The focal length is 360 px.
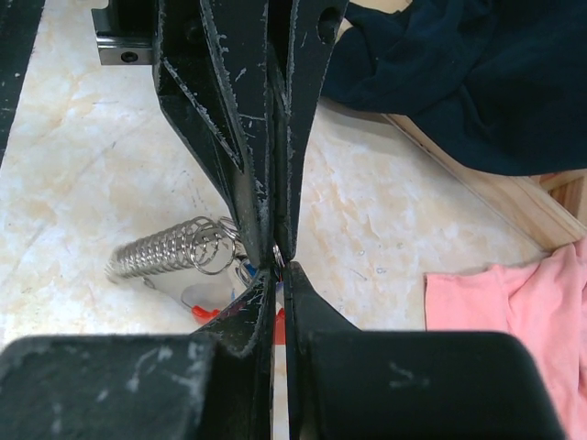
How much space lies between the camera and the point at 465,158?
359 millimetres

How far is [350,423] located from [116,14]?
0.147 metres

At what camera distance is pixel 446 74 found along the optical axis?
1.160 ft

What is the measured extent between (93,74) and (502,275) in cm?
43.7

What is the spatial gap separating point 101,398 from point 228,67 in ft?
0.287

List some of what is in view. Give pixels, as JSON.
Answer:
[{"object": "small metal ring", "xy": [277, 249]}, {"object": "metal coil spring", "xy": [165, 252]}]

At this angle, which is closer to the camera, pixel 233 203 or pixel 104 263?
pixel 233 203

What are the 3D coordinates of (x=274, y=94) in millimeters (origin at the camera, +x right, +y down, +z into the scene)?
(-6, -40, 113)

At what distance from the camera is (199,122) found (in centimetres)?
14.2

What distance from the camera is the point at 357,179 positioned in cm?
37.0

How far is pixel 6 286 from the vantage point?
23.0cm

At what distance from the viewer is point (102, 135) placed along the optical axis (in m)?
0.289

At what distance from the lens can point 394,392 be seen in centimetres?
3.1

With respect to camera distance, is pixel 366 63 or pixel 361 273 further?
pixel 366 63

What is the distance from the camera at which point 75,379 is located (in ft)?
0.102

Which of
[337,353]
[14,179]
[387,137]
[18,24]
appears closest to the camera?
[337,353]

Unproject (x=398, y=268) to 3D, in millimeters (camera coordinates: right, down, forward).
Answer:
(102, 44, 349)
